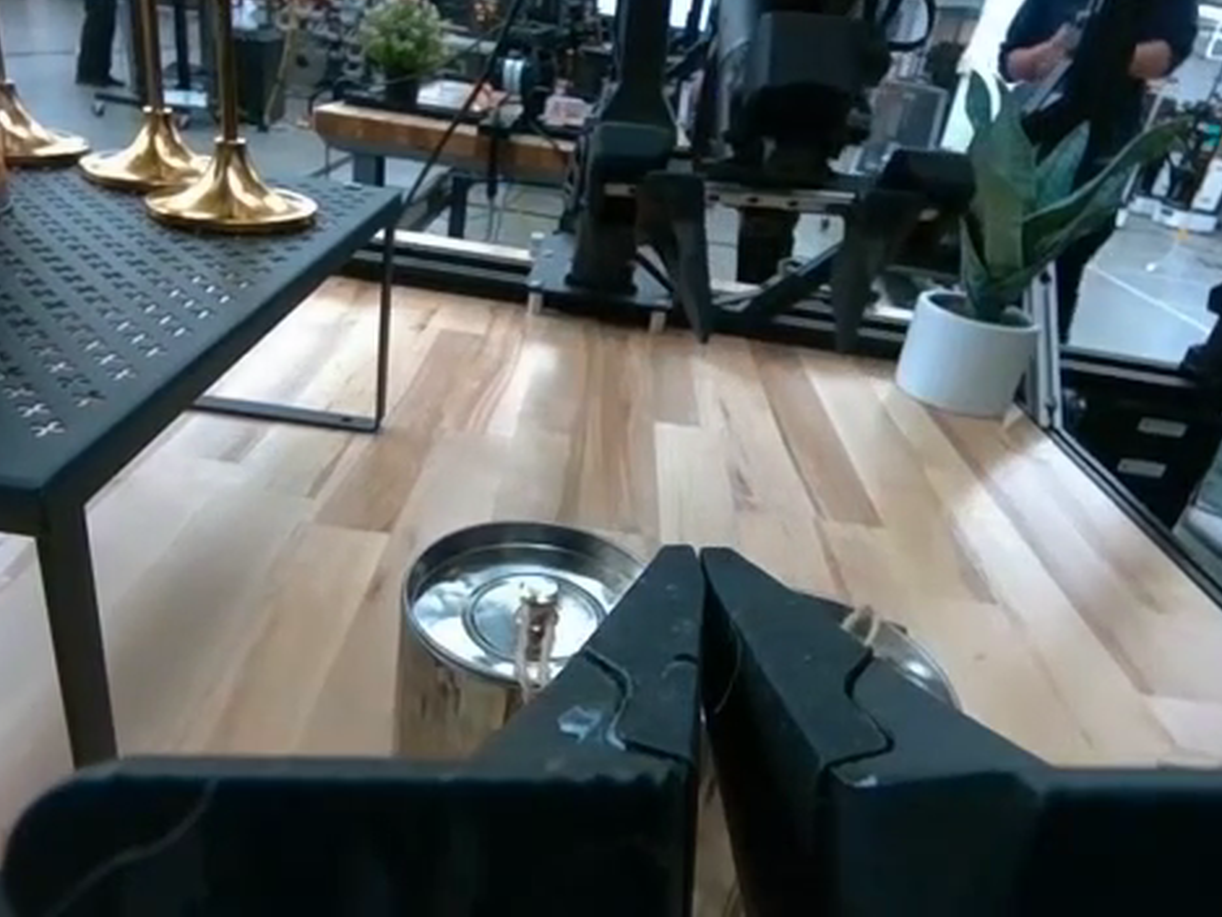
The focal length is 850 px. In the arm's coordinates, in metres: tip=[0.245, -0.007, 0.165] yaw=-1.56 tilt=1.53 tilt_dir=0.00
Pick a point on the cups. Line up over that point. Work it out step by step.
Cups: at (511, 629)
Going straight down, the gripper lands: below the picture
Offset right in the picture ≈ -0.028 m
Offset up in the picture ≈ 0.099 m
Picture right, in the arm's axes = (cos(yaw), sin(yaw)) = (cos(-1.56), sin(-1.56)) = (0.011, -1.000)
Picture up, in the arm's axes = (-sin(yaw), cos(yaw)) = (1.000, 0.011)
Move = offset right * picture right + offset up * picture up = -0.028 * (0.011, -1.000) + 0.099 * (1.000, 0.011) = (0.099, 0.029) m
New position = tip + move = (0.245, -0.007) + (0.099, 0.029) = (0.344, 0.022) m
Distance to move = sqrt(0.099^2 + 0.029^2) = 0.103 m
Lined up before moving (within 0.02 m)? 0.103 >= 0.02, so no
